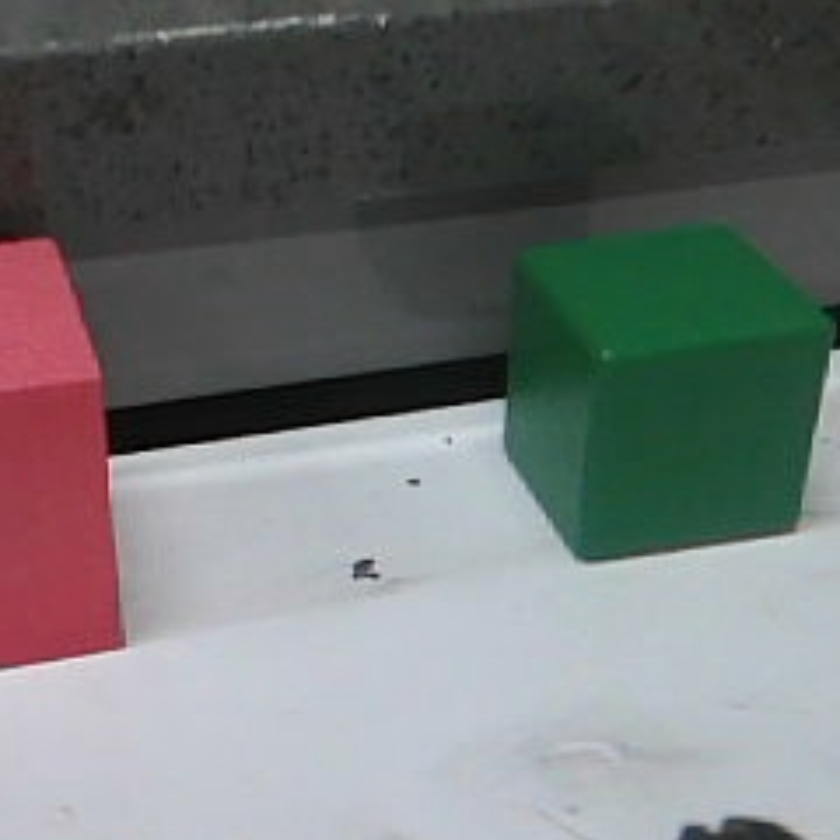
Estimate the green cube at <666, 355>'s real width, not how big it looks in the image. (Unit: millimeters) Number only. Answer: 67
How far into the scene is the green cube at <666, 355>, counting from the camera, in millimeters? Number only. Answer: 330
